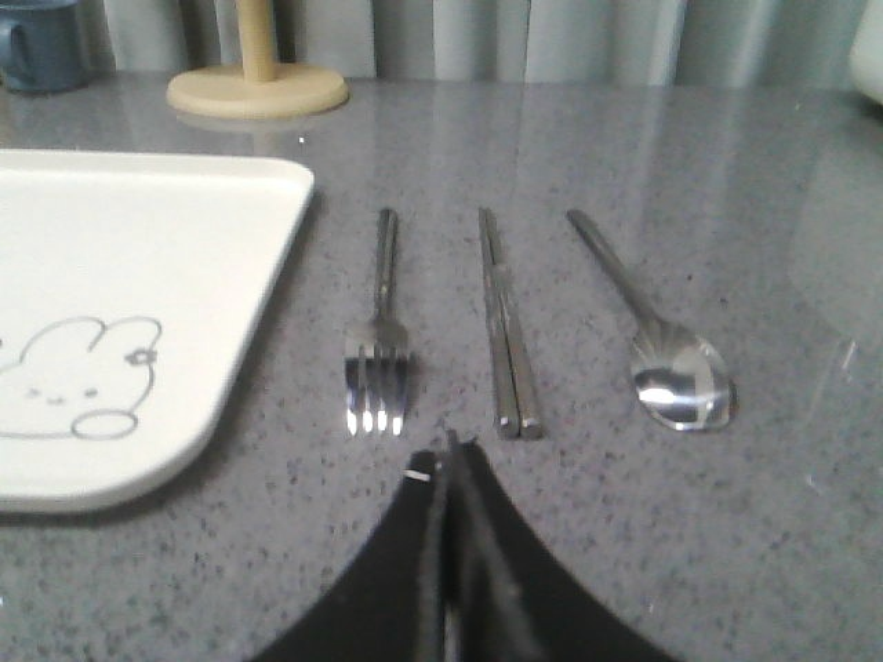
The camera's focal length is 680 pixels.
If the end effector travels 7.2 cm straight along where it's pointed, does it stop short of the shiny metal spoon near (685, 386)? Yes or no?

yes

Estimate how much forward motion is left before the fingertips draw even with the white plate near (142, 258). Answer in centimeters. Answer in a sentence.

Along the tool axis, the white plate near (142, 258) sits beyond the tool tip by 21.4 cm.

Left or right: where is the shiny metal spoon near (685, 386) relative to the jaws? Answer in a sentence.

For alignment with the shiny metal spoon near (685, 386), the direction of travel is right.

lateral offset of the white plate near (142, 258) from the gripper fingers in centimeters? Answer in a sentence.

Laterally, the white plate near (142, 258) lies away from the gripper tips by 14.4 cm to the left.

